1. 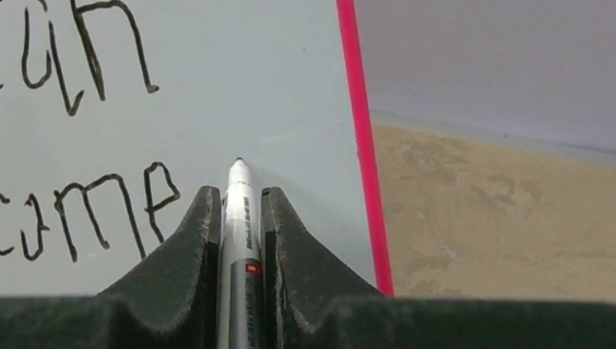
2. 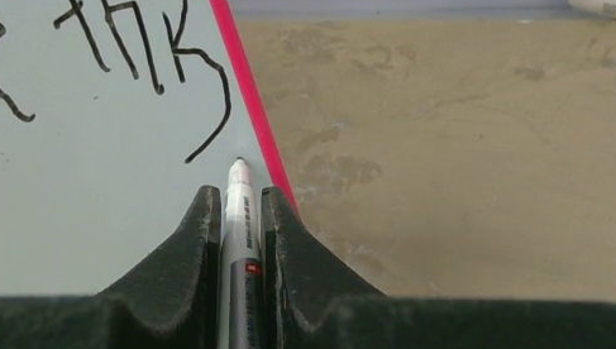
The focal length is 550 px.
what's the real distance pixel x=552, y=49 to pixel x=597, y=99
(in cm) approx. 6.4 cm
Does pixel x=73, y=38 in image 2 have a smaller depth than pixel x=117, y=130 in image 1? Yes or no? yes
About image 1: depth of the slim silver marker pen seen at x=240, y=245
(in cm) approx. 11.9 cm
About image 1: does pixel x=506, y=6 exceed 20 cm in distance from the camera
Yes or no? yes
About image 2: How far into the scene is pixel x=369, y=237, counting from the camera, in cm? approx. 39.1 cm
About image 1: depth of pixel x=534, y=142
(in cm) approx. 55.6 cm
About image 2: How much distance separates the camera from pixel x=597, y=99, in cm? approx. 43.2 cm
